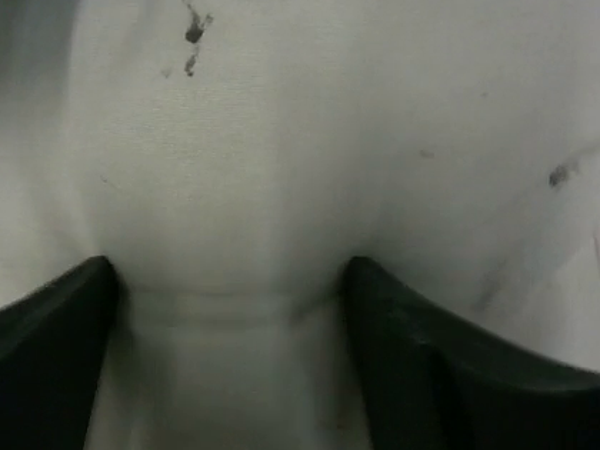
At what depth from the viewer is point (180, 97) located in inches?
5.46

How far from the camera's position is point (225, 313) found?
5.66 inches

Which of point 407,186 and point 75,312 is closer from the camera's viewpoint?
point 75,312

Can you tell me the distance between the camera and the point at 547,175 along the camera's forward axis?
15.8 cm

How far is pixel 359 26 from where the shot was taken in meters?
0.140

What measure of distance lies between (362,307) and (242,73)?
6.4cm

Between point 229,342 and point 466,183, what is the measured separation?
0.075m

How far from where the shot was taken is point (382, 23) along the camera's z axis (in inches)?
5.56

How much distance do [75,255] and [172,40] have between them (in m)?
0.061

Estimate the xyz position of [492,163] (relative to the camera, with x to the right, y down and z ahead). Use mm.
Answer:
(50, -16, 152)

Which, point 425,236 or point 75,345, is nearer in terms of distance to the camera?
point 75,345

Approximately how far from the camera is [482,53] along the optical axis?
5.79 inches

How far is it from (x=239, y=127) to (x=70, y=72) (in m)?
0.047

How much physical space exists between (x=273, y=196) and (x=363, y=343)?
42 millimetres

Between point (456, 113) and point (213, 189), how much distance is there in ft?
0.215

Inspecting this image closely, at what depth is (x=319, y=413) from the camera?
14.8 centimetres

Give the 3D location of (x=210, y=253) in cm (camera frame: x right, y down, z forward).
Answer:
(-2.3, 0.7, 14.1)

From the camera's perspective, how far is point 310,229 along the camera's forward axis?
14.5cm

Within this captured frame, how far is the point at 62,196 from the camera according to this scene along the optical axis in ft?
0.470

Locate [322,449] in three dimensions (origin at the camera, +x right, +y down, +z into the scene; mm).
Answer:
(5, 59, 149)
